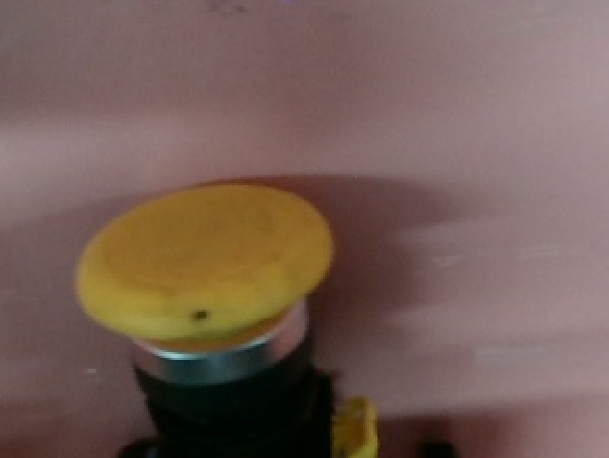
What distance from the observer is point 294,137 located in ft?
0.413

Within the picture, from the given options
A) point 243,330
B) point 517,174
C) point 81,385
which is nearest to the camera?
point 243,330

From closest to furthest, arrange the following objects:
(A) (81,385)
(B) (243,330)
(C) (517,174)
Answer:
(B) (243,330) → (C) (517,174) → (A) (81,385)

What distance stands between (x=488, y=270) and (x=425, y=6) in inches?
1.93

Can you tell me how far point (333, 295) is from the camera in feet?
0.454

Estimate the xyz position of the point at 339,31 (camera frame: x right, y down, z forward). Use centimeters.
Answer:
(0.6, -3.2, 11.8)

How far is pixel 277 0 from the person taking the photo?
0.117 m

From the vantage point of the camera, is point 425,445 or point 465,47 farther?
point 425,445

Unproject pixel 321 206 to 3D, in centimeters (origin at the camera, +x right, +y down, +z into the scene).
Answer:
(0.3, -0.4, 13.1)

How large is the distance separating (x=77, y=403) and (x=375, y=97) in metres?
0.084

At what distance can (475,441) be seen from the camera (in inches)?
5.96

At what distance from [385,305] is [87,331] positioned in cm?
5.7

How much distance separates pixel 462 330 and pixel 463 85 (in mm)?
47

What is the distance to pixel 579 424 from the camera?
14.9 cm

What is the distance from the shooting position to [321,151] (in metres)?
0.127

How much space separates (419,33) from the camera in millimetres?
118

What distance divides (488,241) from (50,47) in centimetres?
8.1

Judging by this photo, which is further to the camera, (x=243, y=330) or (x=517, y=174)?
(x=517, y=174)

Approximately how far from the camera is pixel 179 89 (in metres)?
0.123

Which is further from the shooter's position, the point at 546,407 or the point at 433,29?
the point at 546,407

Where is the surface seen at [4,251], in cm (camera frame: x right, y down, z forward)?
(-5.4, 0.4, 13.6)

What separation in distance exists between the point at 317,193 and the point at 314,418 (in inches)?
1.51

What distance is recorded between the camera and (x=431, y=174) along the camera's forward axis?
128mm
